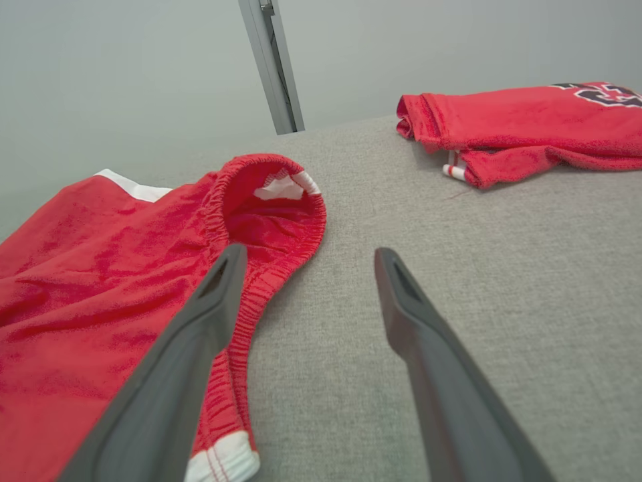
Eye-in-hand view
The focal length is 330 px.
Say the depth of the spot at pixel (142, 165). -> 41.5 centimeters
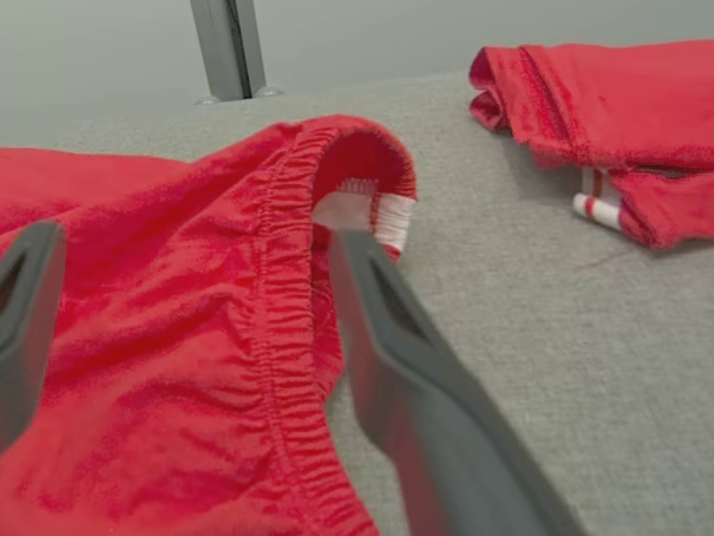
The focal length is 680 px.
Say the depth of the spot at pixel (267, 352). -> 18.4 centimeters
